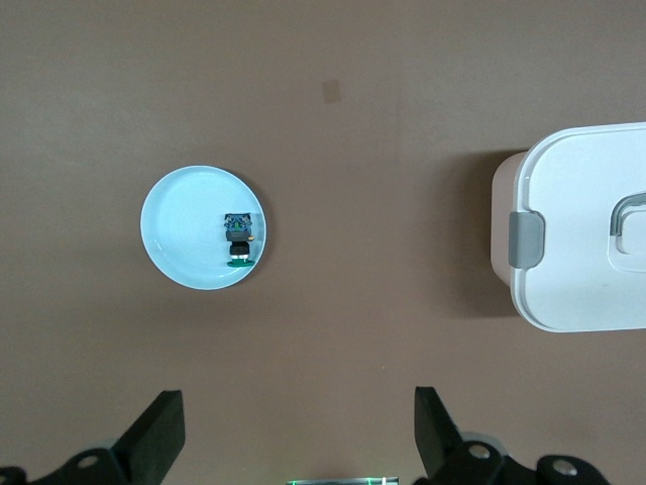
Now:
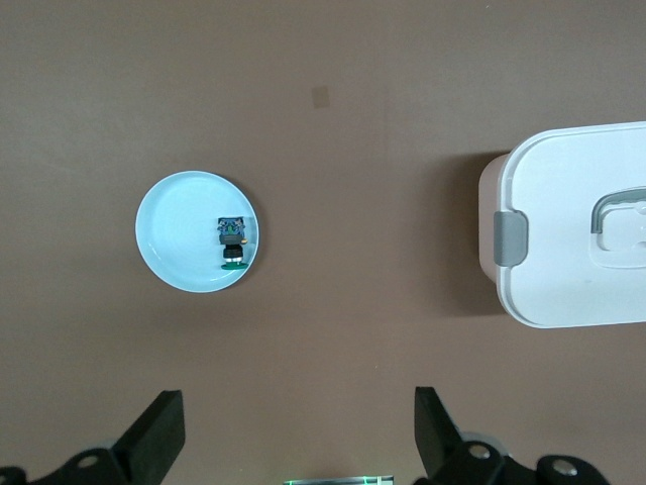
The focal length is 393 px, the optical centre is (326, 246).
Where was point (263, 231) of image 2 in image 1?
[271, 228]
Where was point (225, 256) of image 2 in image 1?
[231, 252]
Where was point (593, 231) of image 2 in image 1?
[611, 234]
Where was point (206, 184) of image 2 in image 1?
[213, 179]
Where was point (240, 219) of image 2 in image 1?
[247, 216]
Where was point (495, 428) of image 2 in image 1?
[502, 432]
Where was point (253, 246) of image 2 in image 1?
[260, 243]
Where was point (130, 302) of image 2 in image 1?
[134, 298]
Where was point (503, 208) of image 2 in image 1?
[519, 209]
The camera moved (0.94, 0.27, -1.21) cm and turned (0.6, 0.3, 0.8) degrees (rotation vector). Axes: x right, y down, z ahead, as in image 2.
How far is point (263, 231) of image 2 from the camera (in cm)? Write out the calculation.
Match in image 1: (271, 228)
Lens distortion: small
Corrected for the turn = (271, 228) rotated by (-0.6, -0.3, -0.8) degrees = (269, 233)
Parallax in x = 269 - 263 = 6 px, too small to triangulate
Estimated depth ~ 60.4 cm
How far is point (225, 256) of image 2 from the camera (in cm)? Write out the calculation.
Match in image 1: (231, 252)
Lens distortion: small
Corrected for the turn = (231, 252) rotated by (-0.6, -0.3, -0.8) degrees = (229, 257)
Parallax in x = 229 - 225 = 4 px, too small to triangulate
Estimated depth ~ 58.1 cm
